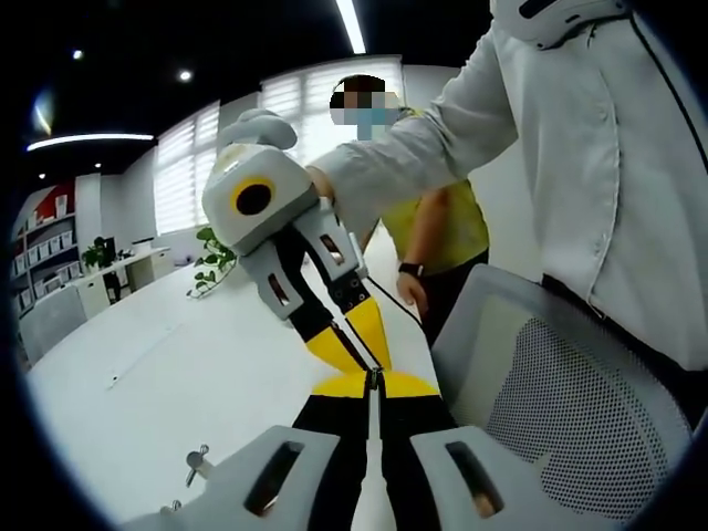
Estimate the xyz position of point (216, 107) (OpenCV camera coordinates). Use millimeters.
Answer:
(-2128, -2248, 2116)

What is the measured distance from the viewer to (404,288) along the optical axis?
0.562m

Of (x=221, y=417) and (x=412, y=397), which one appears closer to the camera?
(x=412, y=397)

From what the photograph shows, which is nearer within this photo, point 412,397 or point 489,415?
point 412,397

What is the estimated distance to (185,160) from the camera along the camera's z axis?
235.5 cm

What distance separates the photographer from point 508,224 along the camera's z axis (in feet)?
6.571

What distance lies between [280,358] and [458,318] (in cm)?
29.2

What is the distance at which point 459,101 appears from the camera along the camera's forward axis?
0.231m

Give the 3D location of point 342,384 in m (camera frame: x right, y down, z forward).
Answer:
(-0.012, 0.050, 0.092)

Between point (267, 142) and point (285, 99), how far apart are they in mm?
2840

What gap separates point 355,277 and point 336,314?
1.199ft

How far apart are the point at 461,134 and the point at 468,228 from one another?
1.481 feet

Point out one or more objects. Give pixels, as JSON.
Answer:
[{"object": "mesh chair", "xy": [554, 388]}]

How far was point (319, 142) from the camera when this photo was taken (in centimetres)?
216.3

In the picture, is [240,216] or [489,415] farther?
[489,415]

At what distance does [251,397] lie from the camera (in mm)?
257

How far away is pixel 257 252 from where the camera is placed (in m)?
0.160

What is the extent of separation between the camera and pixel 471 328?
11.72 inches
